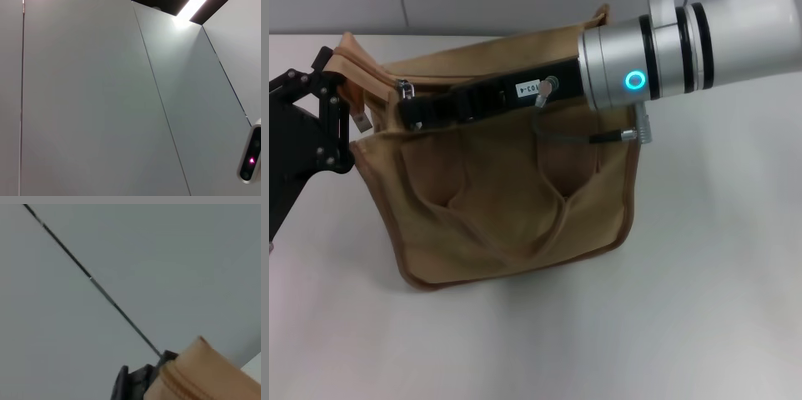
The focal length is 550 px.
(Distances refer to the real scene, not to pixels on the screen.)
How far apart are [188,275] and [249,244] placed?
83 mm

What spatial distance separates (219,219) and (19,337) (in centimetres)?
27.6

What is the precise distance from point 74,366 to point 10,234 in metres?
0.18

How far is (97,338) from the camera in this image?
0.68 meters

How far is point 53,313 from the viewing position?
66.2 centimetres

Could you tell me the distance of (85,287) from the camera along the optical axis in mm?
655

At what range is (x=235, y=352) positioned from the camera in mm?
708

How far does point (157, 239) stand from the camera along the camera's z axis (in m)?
0.64

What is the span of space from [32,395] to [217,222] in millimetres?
310

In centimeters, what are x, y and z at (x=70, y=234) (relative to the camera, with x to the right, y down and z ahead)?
(-6.8, -7.8, 63.1)

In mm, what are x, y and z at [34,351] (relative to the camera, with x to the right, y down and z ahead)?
(-115, 59, 676)

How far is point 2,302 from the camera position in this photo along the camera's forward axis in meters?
0.65

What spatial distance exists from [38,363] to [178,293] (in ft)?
0.62

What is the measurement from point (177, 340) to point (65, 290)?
154 mm

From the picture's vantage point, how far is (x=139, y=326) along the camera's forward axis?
683mm

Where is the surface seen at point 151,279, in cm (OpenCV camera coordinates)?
(2.6, -2.7, 66.1)

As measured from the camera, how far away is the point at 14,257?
0.63 m

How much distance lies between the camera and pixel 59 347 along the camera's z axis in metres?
0.68
